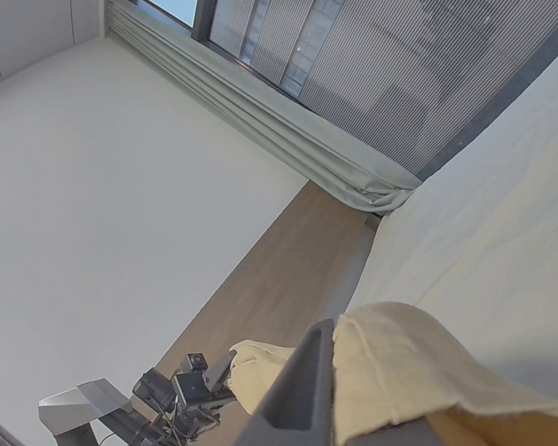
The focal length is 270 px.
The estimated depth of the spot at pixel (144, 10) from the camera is 1.5 m.
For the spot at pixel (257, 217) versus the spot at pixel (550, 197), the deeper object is the spot at pixel (257, 217).
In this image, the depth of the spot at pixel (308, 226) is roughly 1.4 m.
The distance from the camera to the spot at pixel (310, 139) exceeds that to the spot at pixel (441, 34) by 0.5 m.
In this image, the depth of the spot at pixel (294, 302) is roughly 1.2 m.
